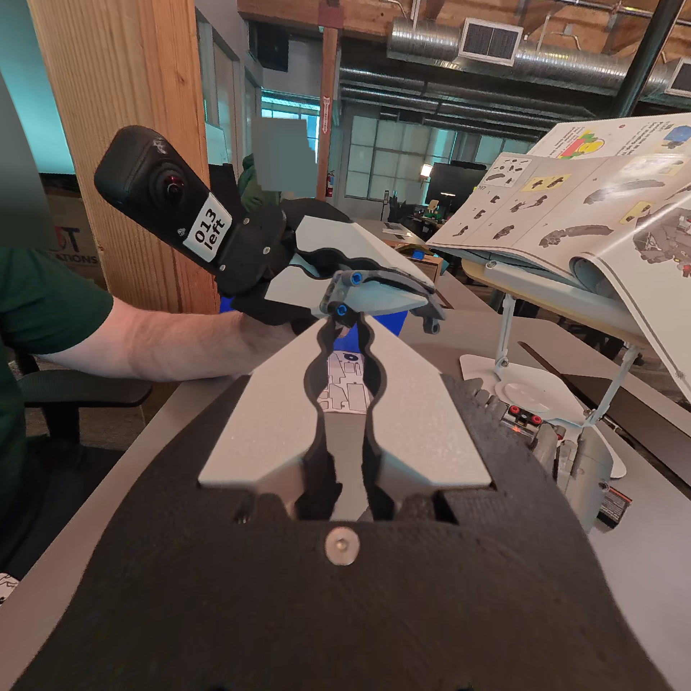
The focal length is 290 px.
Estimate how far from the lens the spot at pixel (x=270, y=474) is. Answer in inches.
2.5
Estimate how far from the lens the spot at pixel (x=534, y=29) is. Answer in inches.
143.1
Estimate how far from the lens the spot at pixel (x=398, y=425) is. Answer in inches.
3.0
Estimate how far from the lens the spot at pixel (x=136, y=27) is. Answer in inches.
16.9
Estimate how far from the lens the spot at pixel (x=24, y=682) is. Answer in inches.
1.5
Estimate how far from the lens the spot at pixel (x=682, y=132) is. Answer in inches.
13.9
